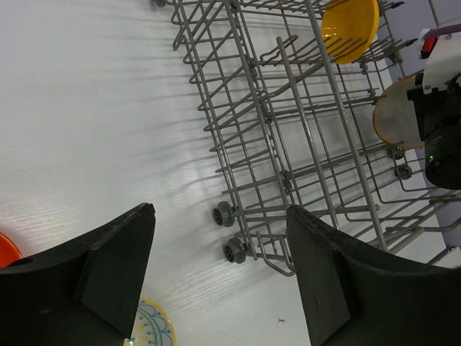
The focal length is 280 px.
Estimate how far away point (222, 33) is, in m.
0.444
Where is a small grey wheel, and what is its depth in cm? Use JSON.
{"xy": [234, 249], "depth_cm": 37.1}
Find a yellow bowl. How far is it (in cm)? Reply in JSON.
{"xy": [353, 19], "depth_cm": 47.3}
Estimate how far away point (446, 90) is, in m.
0.320
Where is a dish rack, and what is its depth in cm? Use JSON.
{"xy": [287, 111], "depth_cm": 48.4}
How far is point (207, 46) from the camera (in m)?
0.431
